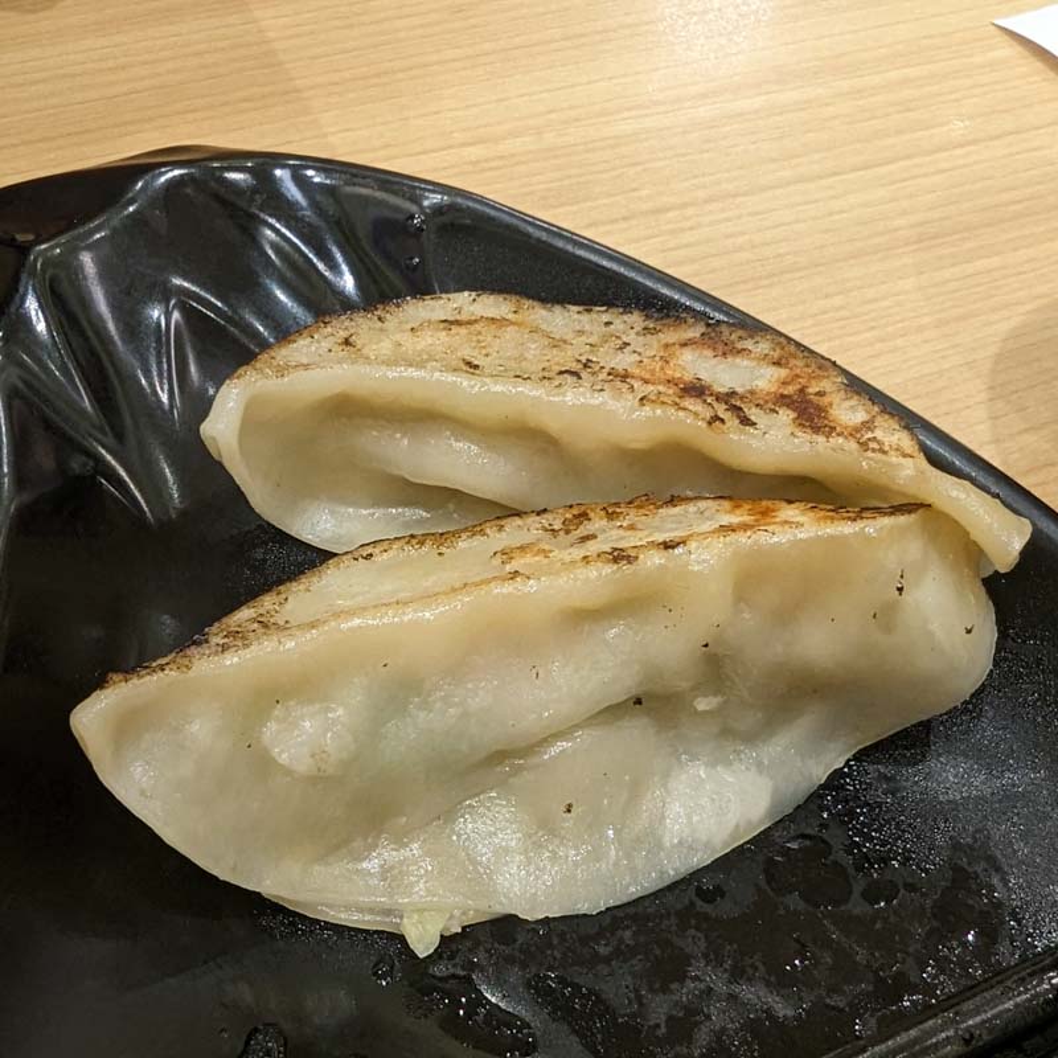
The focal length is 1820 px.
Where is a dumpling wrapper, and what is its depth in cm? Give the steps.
Position in the image: (541, 705)
Endpoints: (118, 791), (991, 606)
Apparent size = sqrt((991 - 118)^2 + (791 - 606)^2) = 892 px
Actual size: about 8.5 cm
Distance from the camera = focal length * actual size / apparent size = 1820 * 8.5 / 892 = 17.3 cm
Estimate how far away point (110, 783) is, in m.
0.167
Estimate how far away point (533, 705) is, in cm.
17.3
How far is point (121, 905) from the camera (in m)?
0.165
